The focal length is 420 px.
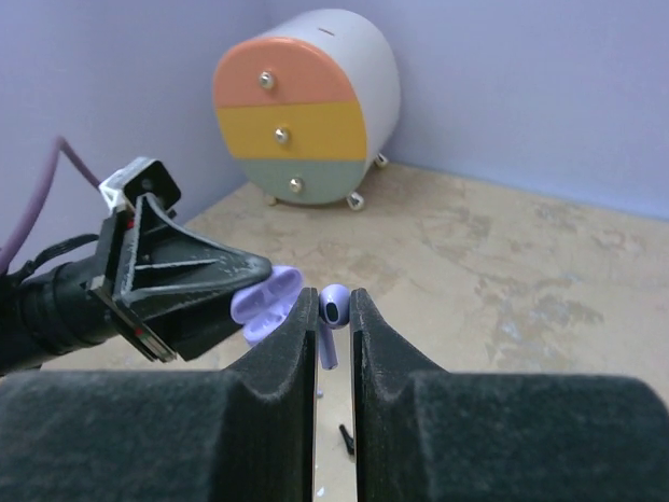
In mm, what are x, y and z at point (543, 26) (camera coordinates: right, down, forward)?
(245, -264, 490)

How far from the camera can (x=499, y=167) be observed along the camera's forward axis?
63.4 cm

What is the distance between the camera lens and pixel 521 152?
23.58 inches

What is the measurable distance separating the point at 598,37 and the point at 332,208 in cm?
39.6

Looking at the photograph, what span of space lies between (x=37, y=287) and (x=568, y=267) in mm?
495

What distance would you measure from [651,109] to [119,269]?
555 millimetres

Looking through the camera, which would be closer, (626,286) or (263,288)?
(263,288)

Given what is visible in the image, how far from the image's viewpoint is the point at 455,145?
2.193 feet

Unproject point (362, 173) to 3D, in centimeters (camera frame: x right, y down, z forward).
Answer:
(3.8, -10.5, 58.0)

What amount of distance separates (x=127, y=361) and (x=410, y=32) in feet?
1.899

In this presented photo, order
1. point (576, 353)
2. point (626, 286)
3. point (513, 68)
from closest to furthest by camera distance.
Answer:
point (576, 353) → point (626, 286) → point (513, 68)

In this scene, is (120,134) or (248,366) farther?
(120,134)

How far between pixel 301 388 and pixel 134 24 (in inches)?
27.26

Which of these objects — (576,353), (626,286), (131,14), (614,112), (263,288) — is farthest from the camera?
(131,14)

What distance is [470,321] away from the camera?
0.440 m

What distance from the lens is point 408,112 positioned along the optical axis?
691mm

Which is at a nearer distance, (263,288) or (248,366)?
(248,366)

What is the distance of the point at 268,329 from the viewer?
0.786ft

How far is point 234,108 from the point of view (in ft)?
1.924

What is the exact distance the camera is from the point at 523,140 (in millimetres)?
587

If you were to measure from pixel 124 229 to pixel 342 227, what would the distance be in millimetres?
367

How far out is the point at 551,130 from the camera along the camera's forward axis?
1.812 feet

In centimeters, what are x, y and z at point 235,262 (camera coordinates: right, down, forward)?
(-5.9, 0.7, 25.2)
